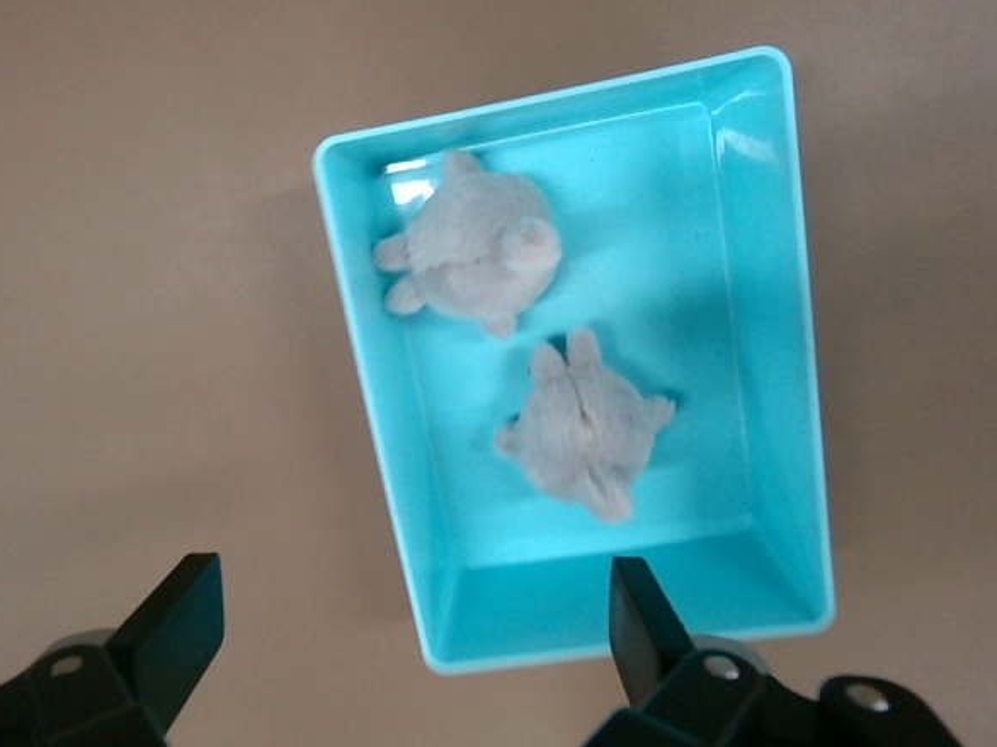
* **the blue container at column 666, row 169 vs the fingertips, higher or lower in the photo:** Higher
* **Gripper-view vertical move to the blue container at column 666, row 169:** Up
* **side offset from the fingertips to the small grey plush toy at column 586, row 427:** 8.8 cm to the right
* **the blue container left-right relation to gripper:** Right
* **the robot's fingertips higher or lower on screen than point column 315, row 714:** Higher
